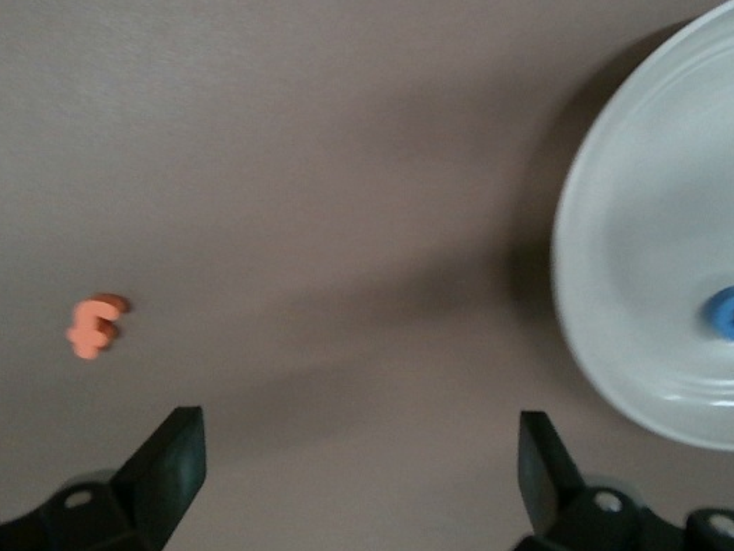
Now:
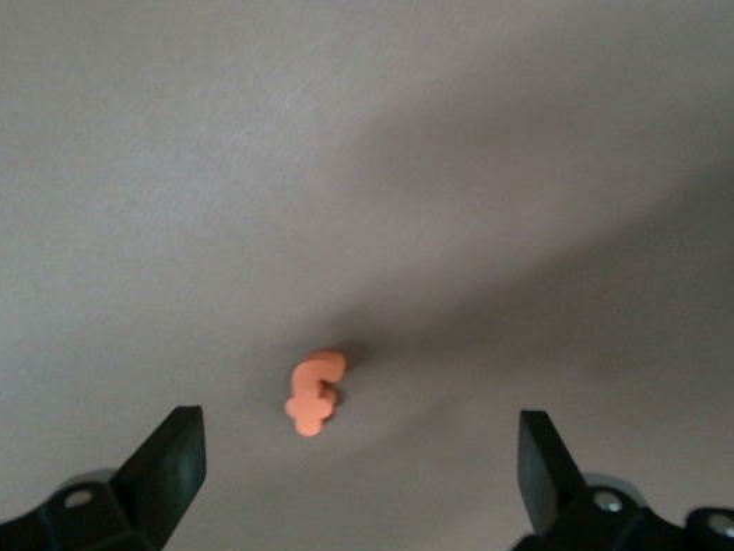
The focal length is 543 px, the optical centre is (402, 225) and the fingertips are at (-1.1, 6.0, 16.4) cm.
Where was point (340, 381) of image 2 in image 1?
[117, 320]
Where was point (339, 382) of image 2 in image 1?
[116, 321]
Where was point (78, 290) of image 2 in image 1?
out of view
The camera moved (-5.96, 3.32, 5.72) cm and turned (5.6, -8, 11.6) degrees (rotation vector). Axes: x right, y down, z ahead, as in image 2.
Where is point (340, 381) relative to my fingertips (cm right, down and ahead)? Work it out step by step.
Match in image 1: (117, 320)
Lens distortion: small
With the camera's turn undone = (117, 320) rotated by (-5.6, 8, -11.6) degrees = (230, 415)
Parallax in x = 230 - 340 = -110 px
Pixels from centre = 230 - 402 = -172 px
Depth = (focal length × move right - pixels from centre × move ahead) / parallax = (543 × (-5.96) - (-172) × 5.72) / (-110) = (-3236.28 - (-983.84)) / (-110) = -2252.44 / (-110) = 20.5 cm
Right of the camera = (x - centre x) × depth / focal length = (340 - 402) × 20.5 / 543 = -2.3 cm
Down from the camera = (y - centre y) × depth / focal length = (381 - 225) × 20.5 / 543 = 5.9 cm
Offset = (right, down, depth) - fingertips = (-2.3, 5.9, 20.5) - (-1.1, 6.0, 16.4) = (-1.2, -0.1, 4.1) cm
Would the fingertips close on that exact spot? no
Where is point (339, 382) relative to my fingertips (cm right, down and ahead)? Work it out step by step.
Match in image 1: (116, 321)
Lens distortion: small
With the camera's turn undone = (116, 321) rotated by (-5.6, 8, -11.6) degrees = (229, 416)
Parallax in x = 229 - 339 = -110 px
Pixels from centre = 229 - 402 = -173 px
Depth = (focal length × move right - pixels from centre × move ahead) / parallax = (543 × (-5.96) - (-173) × 5.72) / (-110) = (-3236.28 - (-989.56)) / (-110) = -2246.72 / (-110) = 20.4 cm
Right of the camera = (x - centre x) × depth / focal length = (339 - 402) × 20.4 / 543 = -2.4 cm
Down from the camera = (y - centre y) × depth / focal length = (382 - 225) × 20.4 / 543 = 5.9 cm
Offset = (right, down, depth) - fingertips = (-2.4, 5.9, 20.4) - (-1.1, 6.0, 16.4) = (-1.3, -0.1, 4.0) cm
Would the fingertips close on that exact spot? no
